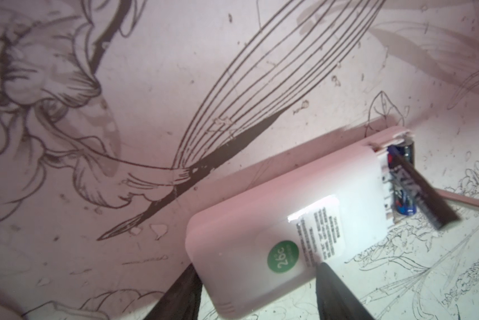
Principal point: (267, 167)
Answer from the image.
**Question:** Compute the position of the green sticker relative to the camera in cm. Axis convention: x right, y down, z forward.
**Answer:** (1.1, 4.0, 8.7)

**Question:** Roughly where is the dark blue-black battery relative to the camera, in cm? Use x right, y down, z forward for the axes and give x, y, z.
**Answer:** (8.1, 2.0, 10.8)

